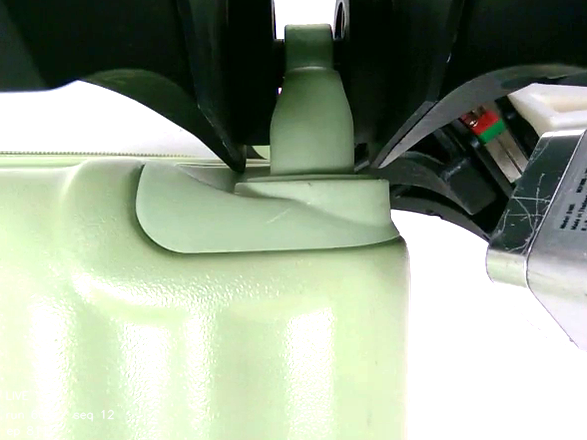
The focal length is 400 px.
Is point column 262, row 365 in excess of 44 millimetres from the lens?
yep
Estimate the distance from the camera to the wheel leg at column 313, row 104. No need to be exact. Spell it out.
ninety-nine millimetres
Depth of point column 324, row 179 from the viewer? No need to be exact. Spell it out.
ninety-three millimetres
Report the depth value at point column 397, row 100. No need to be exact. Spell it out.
eighty-three millimetres
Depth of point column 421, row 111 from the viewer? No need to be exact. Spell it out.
eighty-one millimetres
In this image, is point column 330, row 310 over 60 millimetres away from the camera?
yep
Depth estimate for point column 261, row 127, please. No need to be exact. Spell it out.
ninety-nine millimetres
